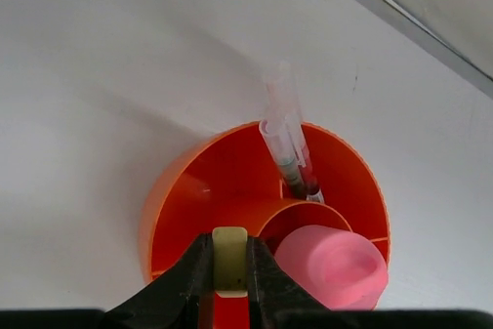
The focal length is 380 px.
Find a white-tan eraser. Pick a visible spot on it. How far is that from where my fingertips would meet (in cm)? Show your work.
Where the fingertips would meet: pixel (233, 243), depth ~ 14.9 cm
White-tan eraser: pixel (229, 239), depth ~ 13.6 cm
Ahead = object depth - fingertip depth = 13.6 - 14.9 = -1.3 cm
Right of the fingertips ~ -0.1 cm
Down from the fingertips ~ -0.3 cm
Distance = sqrt(ahead**2 + right**2 + down**2) = sqrt((-1.3)**2 + (-0.1)**2 + (-0.3)**2) = 1.3 cm
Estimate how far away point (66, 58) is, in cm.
25.1
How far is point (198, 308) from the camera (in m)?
0.086
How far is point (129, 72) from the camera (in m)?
0.266
